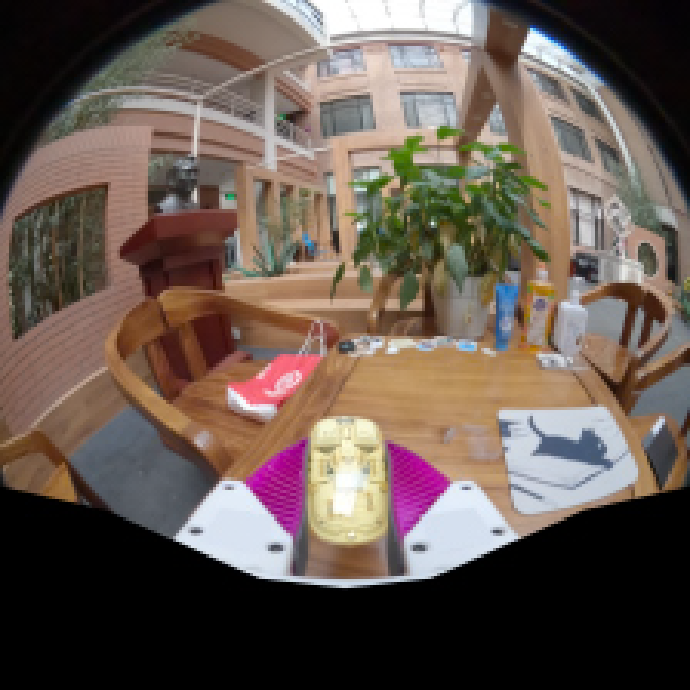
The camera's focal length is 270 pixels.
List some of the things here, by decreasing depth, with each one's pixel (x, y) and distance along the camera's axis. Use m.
- dark red wooden pedestal: [177, 247]; 1.184 m
- bronze bust: [183, 177]; 1.138 m
- green potted plant: [460, 229]; 0.970 m
- wooden chair: [195, 420]; 0.695 m
- red tote bag: [257, 398]; 0.679 m
- blue tube: [506, 294]; 0.538 m
- orange bottle: [540, 306]; 0.507 m

